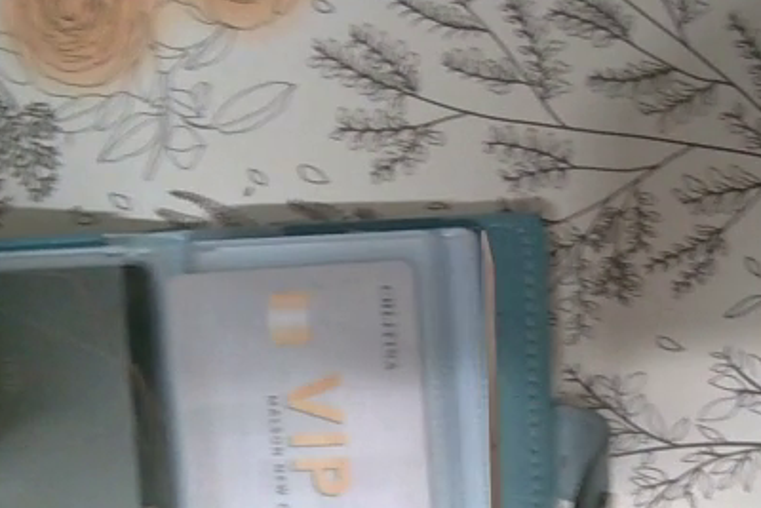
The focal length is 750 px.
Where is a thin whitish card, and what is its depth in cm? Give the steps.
Location: (297, 362)
Edges: (191, 466), (424, 447)
Size in the image = sqrt((424 - 191)**2 + (466 - 447)**2) = 234 px
Actual size ~ 5.3 cm
Depth = focal length * actual size / size in the image = 750 * 5.3 / 234 = 17.0 cm
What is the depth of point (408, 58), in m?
0.162
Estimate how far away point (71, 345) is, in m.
0.166
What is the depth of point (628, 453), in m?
0.164
